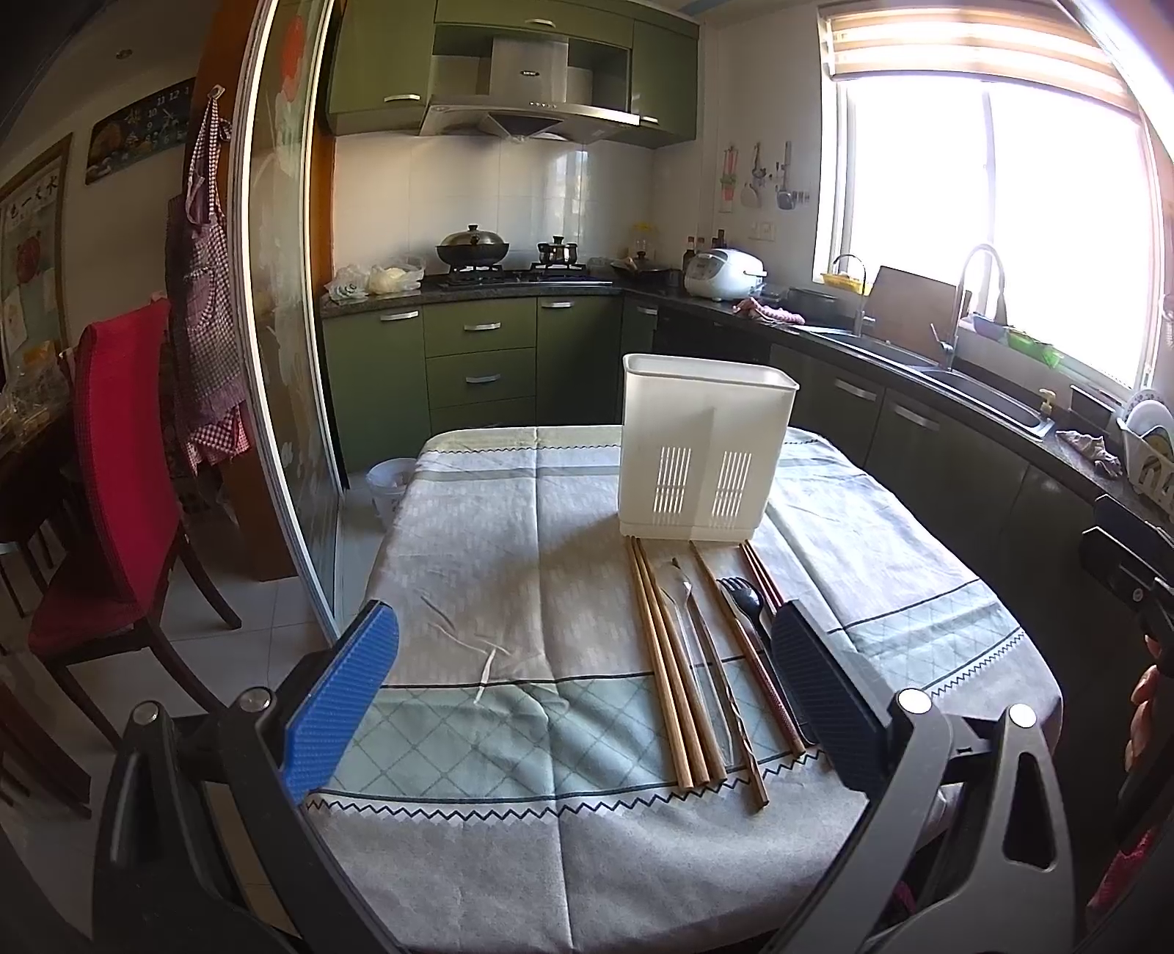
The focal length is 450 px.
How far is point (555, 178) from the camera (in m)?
1.992
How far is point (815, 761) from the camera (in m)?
0.214
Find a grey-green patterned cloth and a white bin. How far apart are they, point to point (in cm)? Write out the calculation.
Grey-green patterned cloth: at (503, 806), depth: about 19.6 cm
White bin: at (703, 425), depth: about 35.5 cm
Gap in the image plane: about 26.2 cm
Depth gap = 35.5 - 19.6 = 15.9 cm
Distance = sqrt(gap in the image plane^2 + depth gap^2) = sqrt(26.2^2 + 15.9^2) = 30.6 cm
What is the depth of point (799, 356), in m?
1.109
